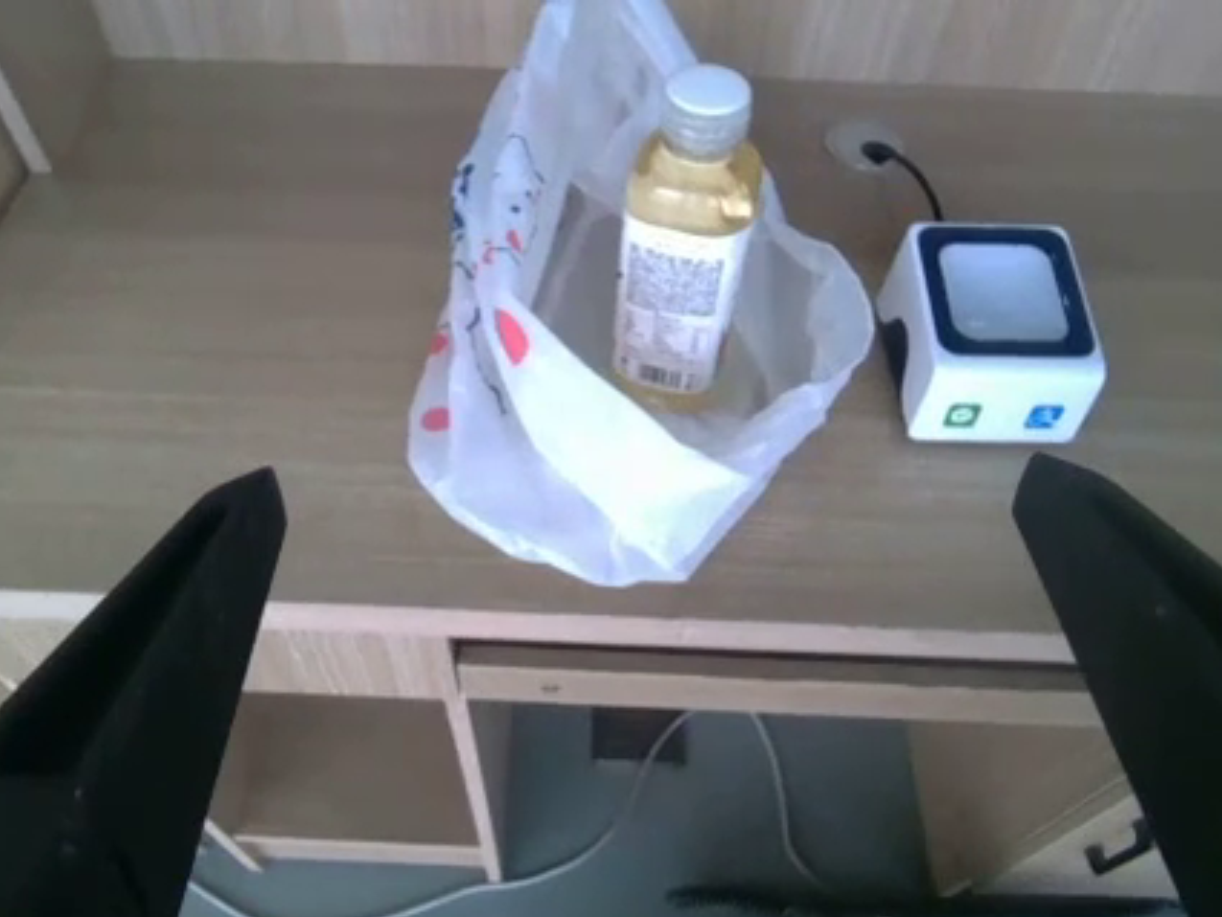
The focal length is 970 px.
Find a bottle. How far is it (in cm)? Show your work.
Pixel: (694, 185)
Edges: (625, 222), (743, 250)
Size in the image = √((743 - 625)² + (250 - 222)²) = 121 px
True size ≈ 5.5 cm
Distance from the camera = focal length × true size / size in the image = 970 × 5.5 / 121 = 44.1 cm
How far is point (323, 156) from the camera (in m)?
0.66
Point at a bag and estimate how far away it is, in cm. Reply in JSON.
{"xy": [605, 490], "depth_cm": 43.2}
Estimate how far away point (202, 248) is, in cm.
60.3
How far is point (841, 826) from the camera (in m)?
1.09
